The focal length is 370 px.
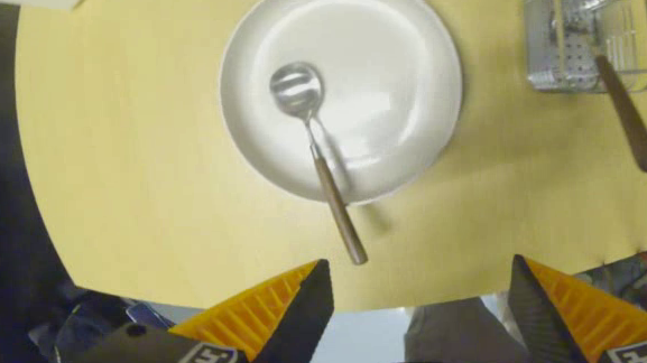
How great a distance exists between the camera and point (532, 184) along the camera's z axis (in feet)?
0.938

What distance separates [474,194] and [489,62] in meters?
0.135

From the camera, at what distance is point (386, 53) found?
0.285 m

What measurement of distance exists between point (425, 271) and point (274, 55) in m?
0.266

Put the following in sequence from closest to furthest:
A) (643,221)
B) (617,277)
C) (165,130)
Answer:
(643,221)
(165,130)
(617,277)

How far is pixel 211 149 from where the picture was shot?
357 mm

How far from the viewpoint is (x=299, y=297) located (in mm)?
125

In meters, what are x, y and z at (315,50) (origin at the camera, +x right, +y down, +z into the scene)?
(-0.011, -0.126, 0.298)

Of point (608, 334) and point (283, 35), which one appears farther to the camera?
point (283, 35)

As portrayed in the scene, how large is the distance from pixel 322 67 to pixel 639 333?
300mm

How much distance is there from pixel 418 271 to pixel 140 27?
16.57 inches

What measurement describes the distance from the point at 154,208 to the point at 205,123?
0.140 m

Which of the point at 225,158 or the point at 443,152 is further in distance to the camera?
the point at 225,158

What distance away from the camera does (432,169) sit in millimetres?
310

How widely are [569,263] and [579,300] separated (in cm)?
25.5

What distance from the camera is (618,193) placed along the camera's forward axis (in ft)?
0.863

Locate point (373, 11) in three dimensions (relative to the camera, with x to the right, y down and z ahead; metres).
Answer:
(0.035, -0.161, 0.274)

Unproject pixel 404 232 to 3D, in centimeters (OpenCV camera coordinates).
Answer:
(7.2, 5.5, 33.0)

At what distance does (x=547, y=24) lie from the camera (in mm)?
204

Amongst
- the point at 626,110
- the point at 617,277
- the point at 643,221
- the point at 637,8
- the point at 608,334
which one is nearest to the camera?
the point at 608,334

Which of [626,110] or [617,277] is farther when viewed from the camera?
[617,277]

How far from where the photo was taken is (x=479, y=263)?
0.316m

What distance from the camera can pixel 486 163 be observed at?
11.59 inches
